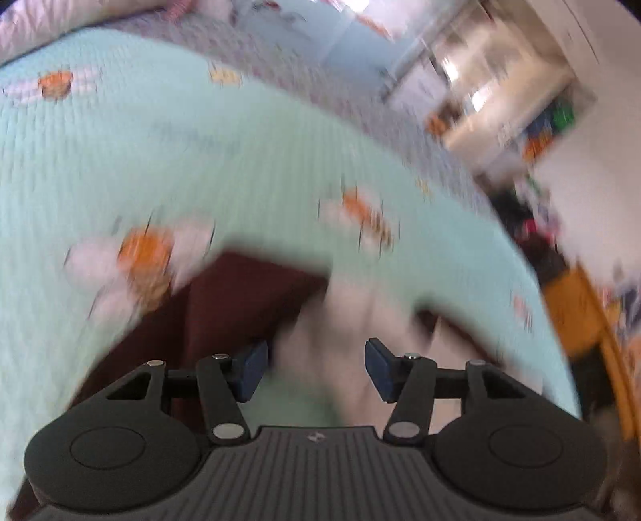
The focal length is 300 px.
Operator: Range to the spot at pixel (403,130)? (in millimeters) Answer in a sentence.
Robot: I'd estimate 1086 millimetres.
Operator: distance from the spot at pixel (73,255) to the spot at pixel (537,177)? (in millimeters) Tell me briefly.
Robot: Around 2787 millimetres.
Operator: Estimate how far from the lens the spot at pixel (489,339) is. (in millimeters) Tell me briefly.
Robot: 478 millimetres.
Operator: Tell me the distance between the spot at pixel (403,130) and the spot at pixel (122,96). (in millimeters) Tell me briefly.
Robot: About 1045 millimetres apart.
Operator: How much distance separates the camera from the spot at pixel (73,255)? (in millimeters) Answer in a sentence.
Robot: Its depth is about 199 millimetres.
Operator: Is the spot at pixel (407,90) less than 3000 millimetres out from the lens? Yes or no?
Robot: Yes
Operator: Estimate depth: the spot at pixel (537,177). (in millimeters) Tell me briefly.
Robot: Approximately 1898 millimetres.
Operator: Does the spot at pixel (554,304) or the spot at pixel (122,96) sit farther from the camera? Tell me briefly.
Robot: Looks like the spot at pixel (554,304).
